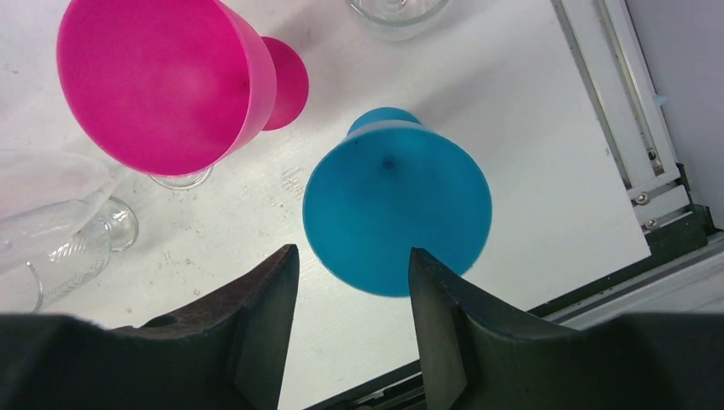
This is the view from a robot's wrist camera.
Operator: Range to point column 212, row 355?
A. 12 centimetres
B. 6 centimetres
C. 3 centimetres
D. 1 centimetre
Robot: B
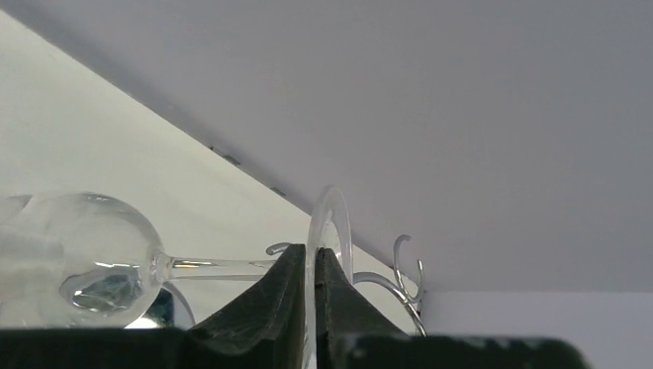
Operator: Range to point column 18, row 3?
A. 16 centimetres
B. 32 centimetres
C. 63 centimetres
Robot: B
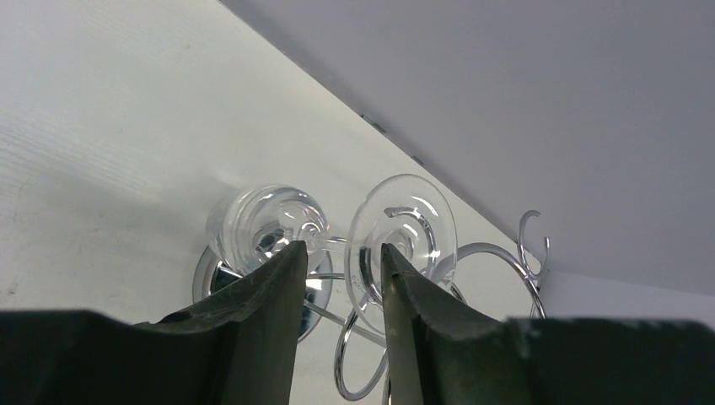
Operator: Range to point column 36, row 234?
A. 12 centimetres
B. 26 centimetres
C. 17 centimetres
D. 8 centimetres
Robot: B
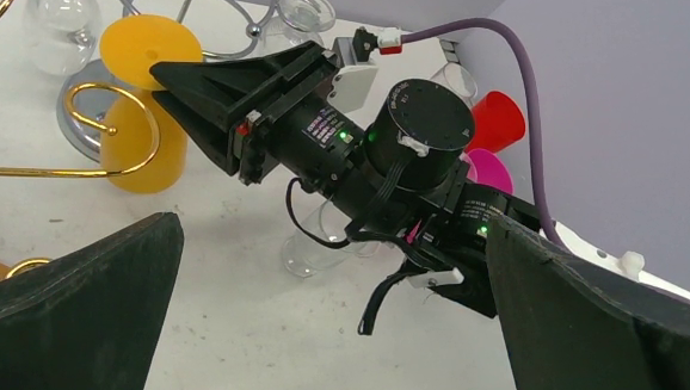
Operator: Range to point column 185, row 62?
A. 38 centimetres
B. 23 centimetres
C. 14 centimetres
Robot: A
